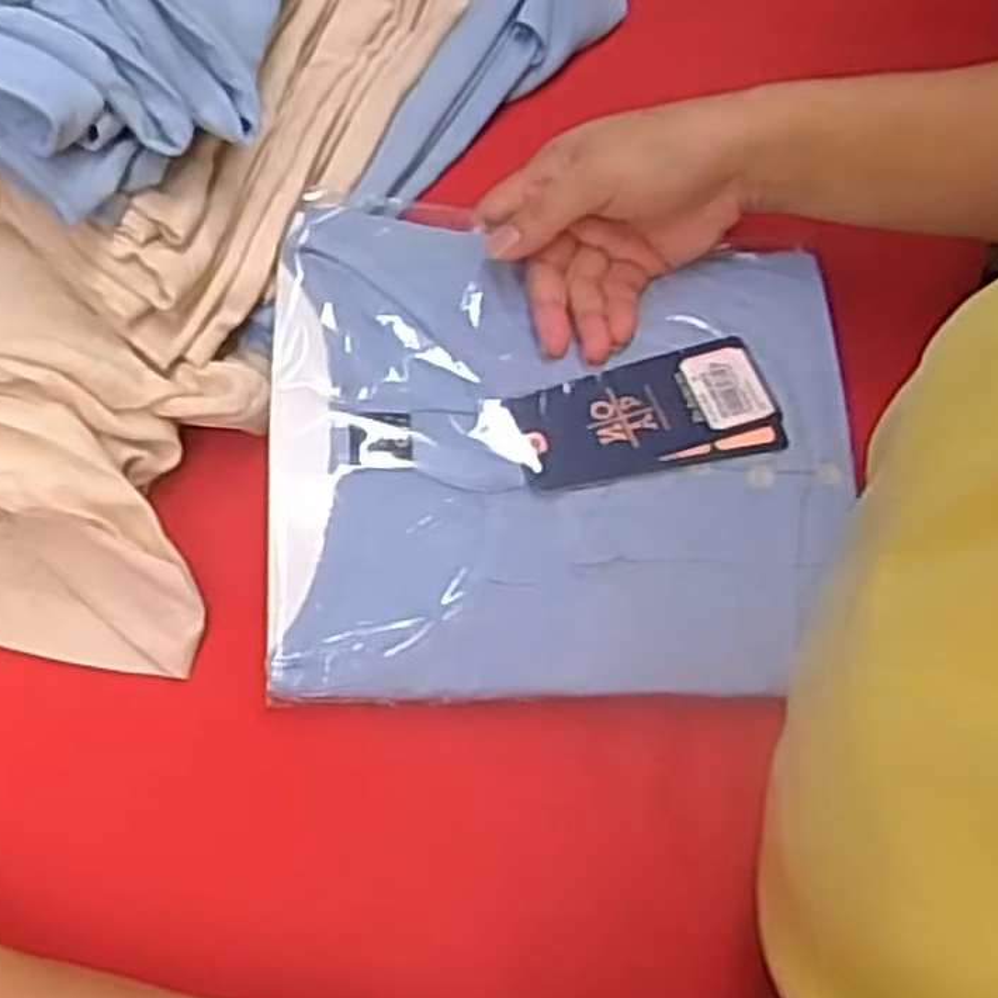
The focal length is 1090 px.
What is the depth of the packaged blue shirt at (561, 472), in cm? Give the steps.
Opposite edges: (270, 449), (853, 449)
Real span ≈ 24.3 cm
Span in pixels = 853 − 270 = 583 px
Distance from the camera = focal length × real span / span in pixels = 1090 × 24.3 / 583 = 45.4 cm
